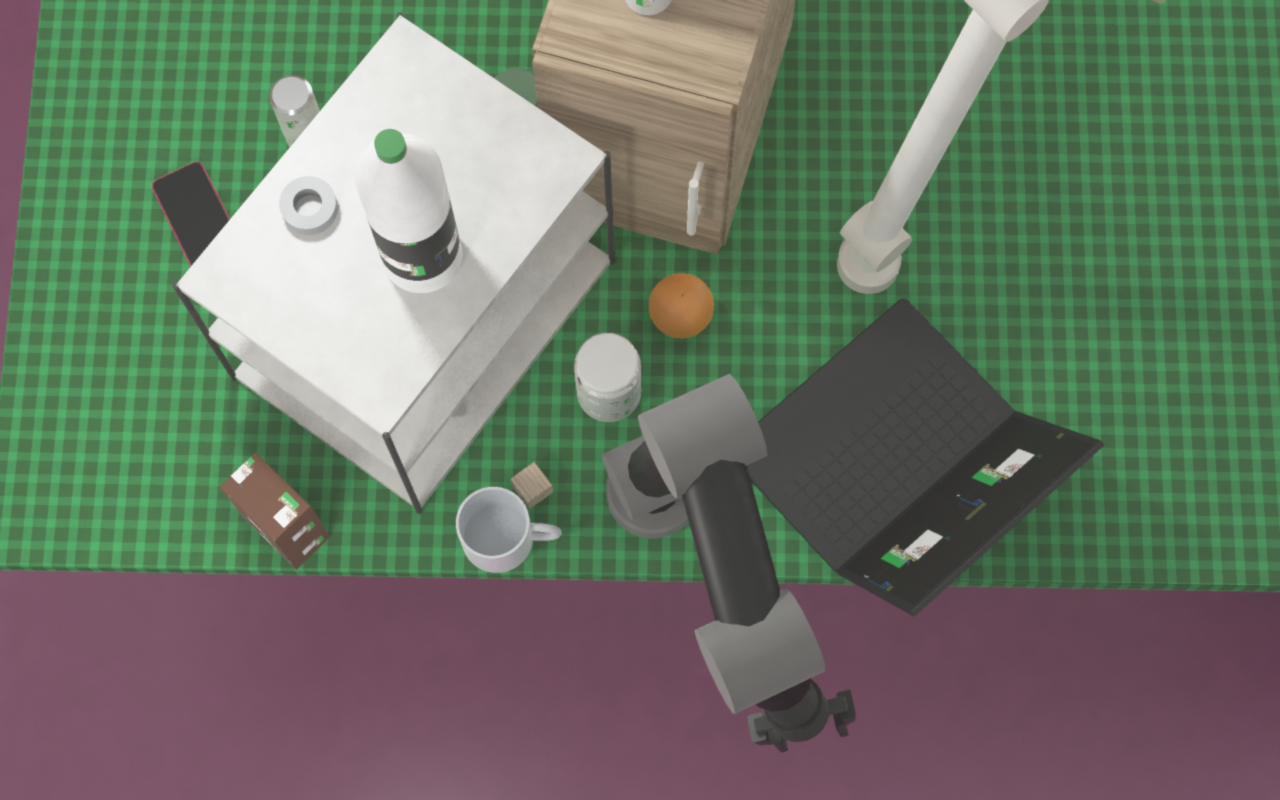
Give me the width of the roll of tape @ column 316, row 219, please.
0.06 metres.
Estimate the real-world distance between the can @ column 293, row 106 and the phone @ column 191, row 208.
0.21 metres.
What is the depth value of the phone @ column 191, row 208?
2.75 metres.
